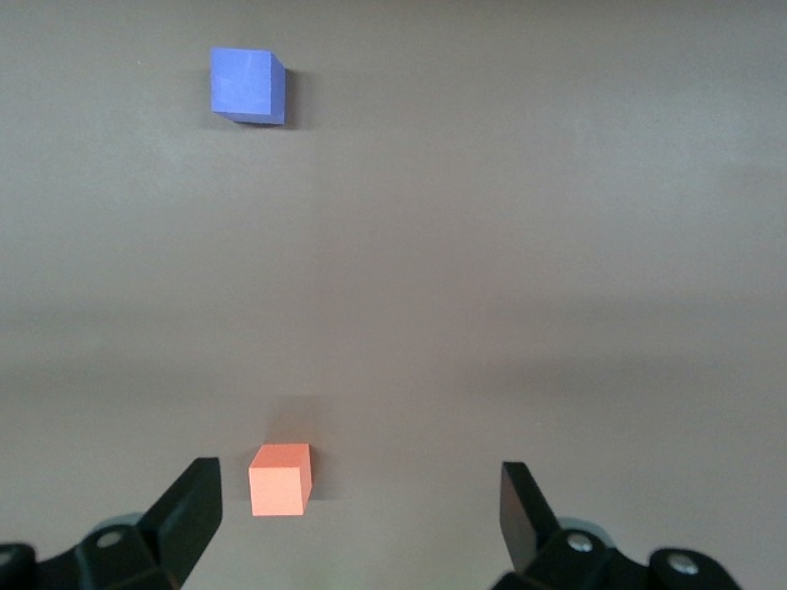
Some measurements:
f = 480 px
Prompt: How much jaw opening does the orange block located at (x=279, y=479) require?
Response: approximately 7.9cm

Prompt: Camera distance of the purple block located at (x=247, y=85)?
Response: approximately 46.8cm

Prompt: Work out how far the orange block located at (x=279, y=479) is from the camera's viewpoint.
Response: approximately 55.3cm

